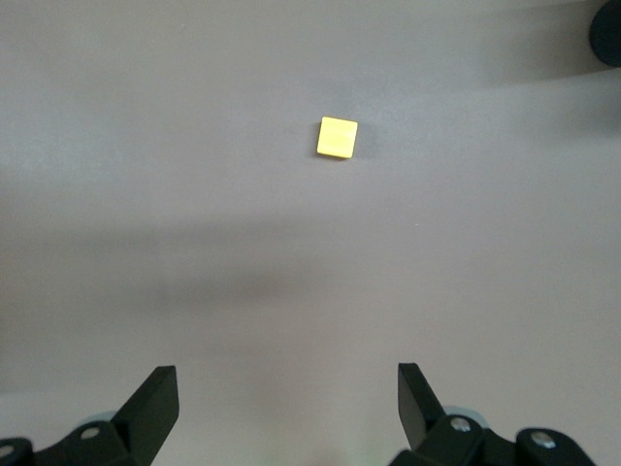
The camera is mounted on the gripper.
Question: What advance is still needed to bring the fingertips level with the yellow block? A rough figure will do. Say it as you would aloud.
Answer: Thirty-seven centimetres

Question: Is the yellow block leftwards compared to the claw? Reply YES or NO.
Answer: NO

